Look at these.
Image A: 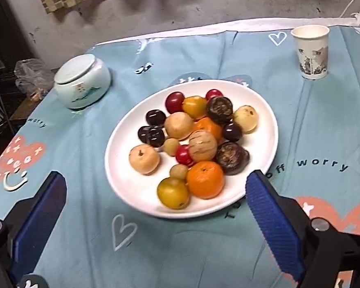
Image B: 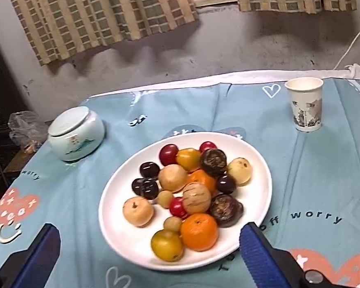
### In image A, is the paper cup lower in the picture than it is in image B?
no

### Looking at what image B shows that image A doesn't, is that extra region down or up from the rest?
up

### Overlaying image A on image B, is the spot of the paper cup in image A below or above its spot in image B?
above

